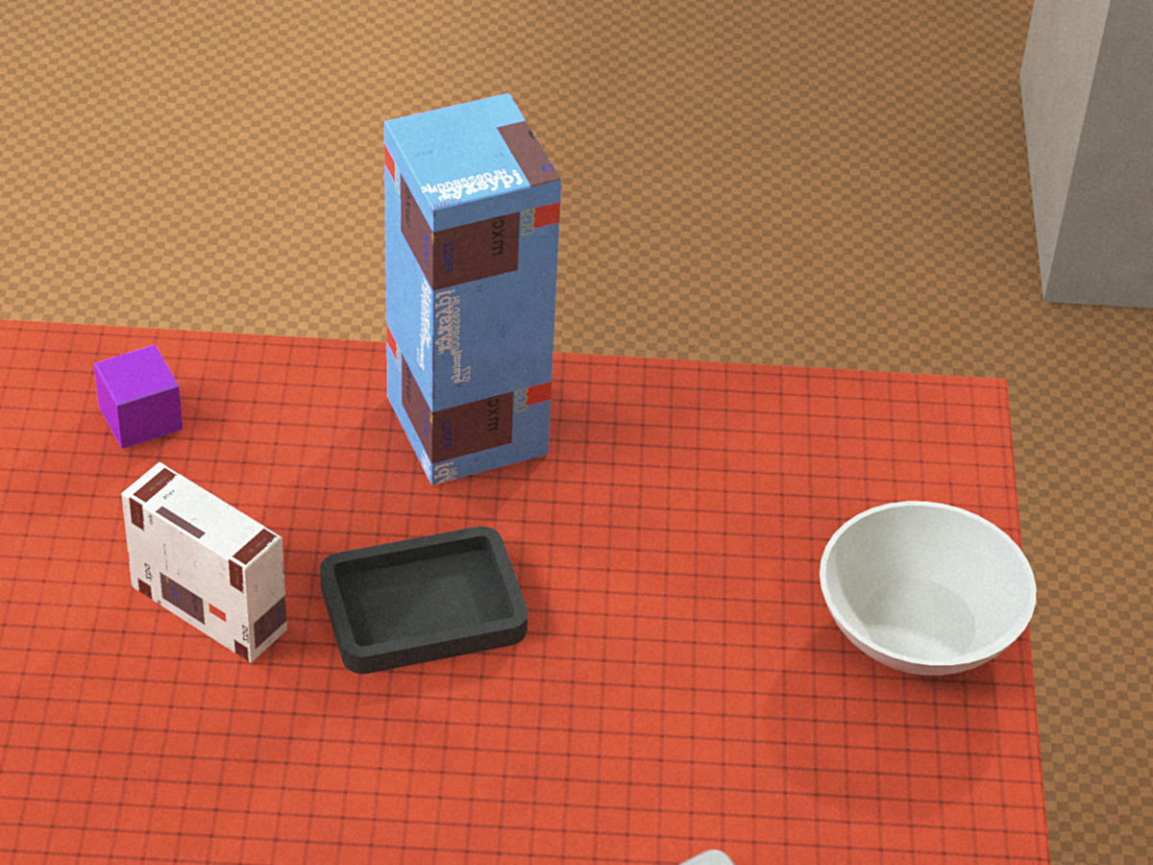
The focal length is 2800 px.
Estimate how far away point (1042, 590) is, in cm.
249.8
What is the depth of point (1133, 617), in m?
2.480
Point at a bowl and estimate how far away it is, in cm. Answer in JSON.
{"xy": [927, 587], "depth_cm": 151.6}
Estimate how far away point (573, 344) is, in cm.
269.1
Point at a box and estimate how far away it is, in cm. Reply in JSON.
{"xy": [206, 561], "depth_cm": 143.2}
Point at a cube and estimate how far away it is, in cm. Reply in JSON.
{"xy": [138, 396], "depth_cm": 154.7}
